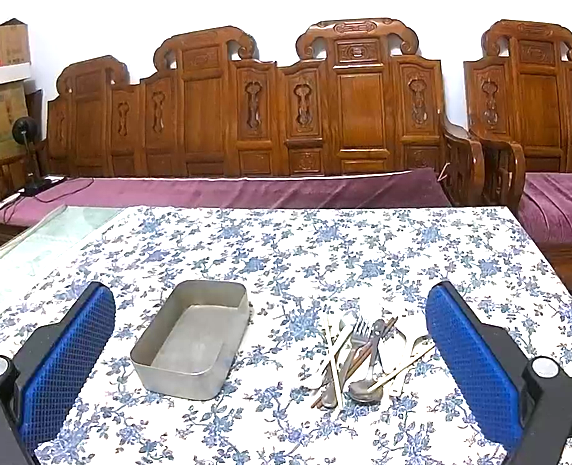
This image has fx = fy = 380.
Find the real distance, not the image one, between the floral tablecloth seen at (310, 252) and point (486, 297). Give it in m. 0.363
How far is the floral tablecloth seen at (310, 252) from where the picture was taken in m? 0.789
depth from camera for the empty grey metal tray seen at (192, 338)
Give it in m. 0.567
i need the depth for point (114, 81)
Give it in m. 1.727
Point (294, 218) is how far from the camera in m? 0.949
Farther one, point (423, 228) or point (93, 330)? point (423, 228)
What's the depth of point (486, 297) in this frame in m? 0.583
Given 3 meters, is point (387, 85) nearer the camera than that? Yes
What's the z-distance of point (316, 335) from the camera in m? 0.561
